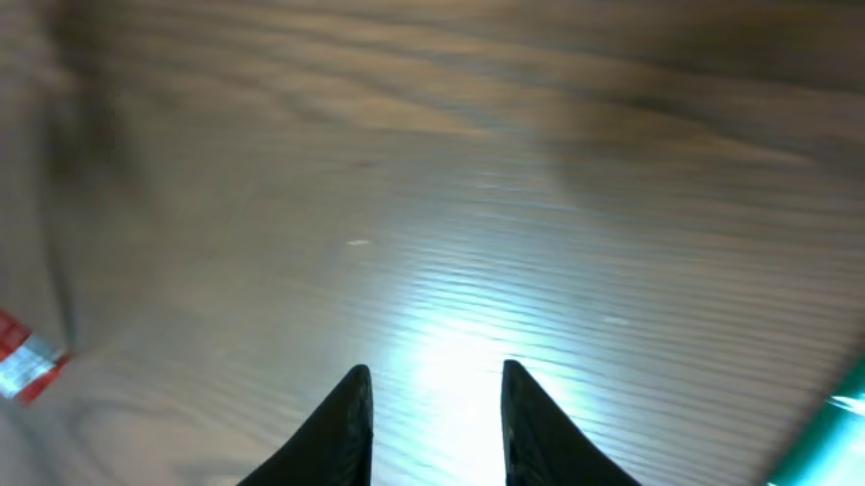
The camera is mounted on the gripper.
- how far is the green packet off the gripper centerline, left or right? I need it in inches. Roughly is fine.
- right 5in
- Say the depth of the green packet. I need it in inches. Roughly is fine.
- about 6in
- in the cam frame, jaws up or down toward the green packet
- down
